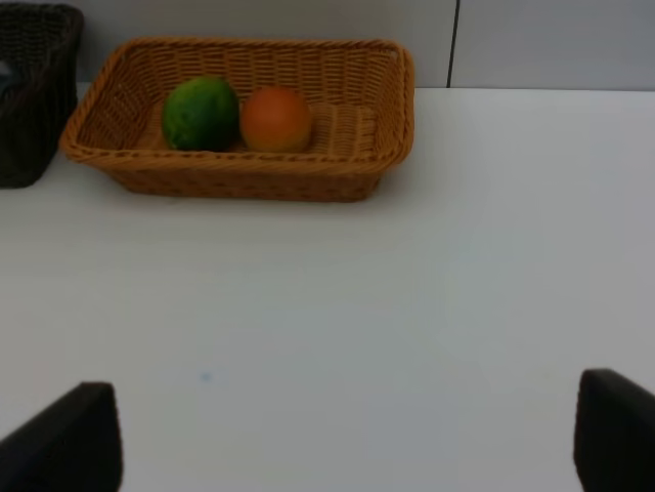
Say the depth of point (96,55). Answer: 65.8 cm
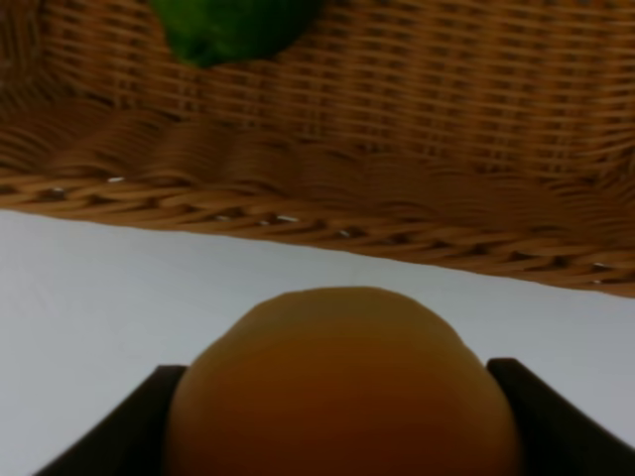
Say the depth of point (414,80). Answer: 24.1 cm
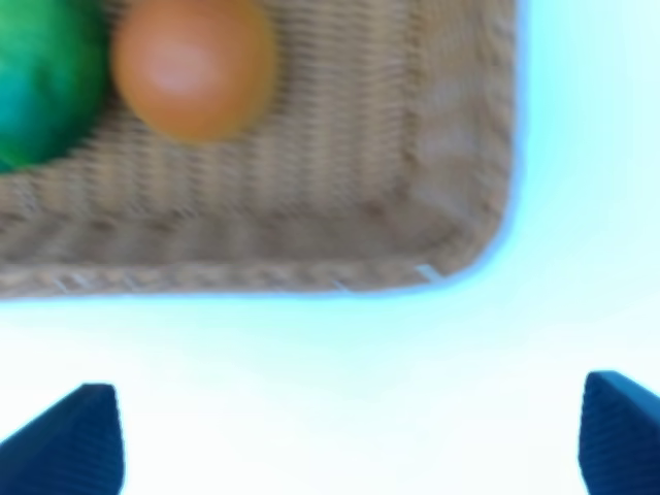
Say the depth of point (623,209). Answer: 31.8 cm
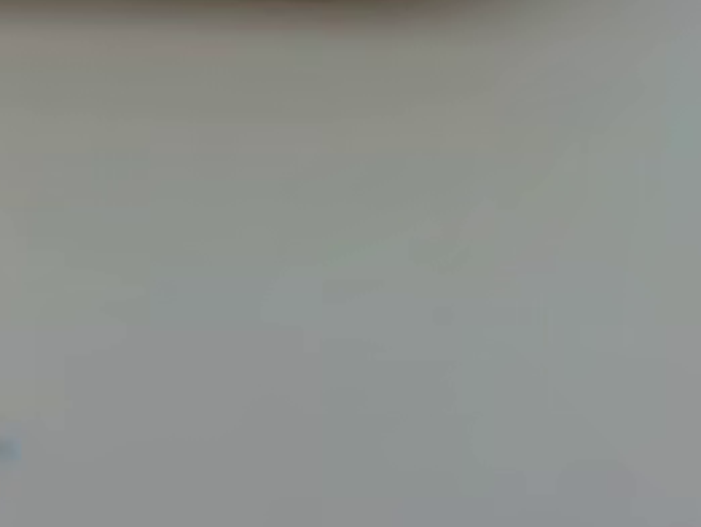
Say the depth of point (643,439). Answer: 44.0 cm
